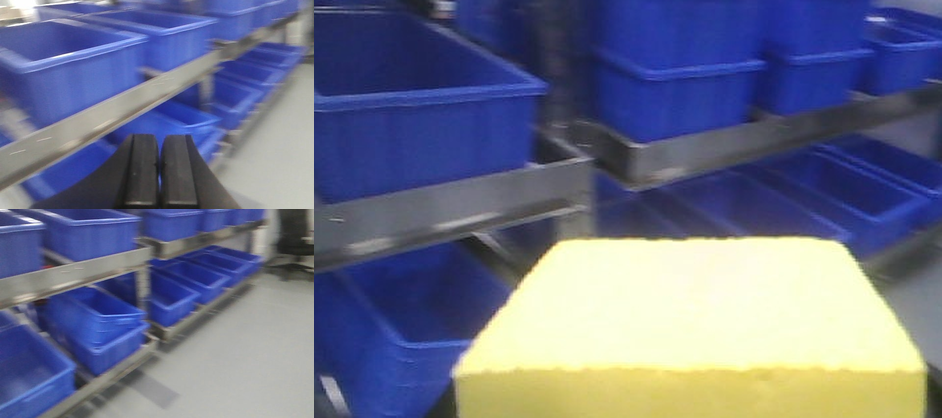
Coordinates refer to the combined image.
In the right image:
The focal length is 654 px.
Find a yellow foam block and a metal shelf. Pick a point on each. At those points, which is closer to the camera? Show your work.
Yellow foam block: pixel (691, 374), depth ≈ 7.8 cm
Metal shelf: pixel (429, 209), depth ≈ 97.5 cm
Comparison: 7.8 < 97.5
Closer: yellow foam block
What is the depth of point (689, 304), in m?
0.092
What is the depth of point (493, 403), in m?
0.081
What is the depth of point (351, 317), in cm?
116.3
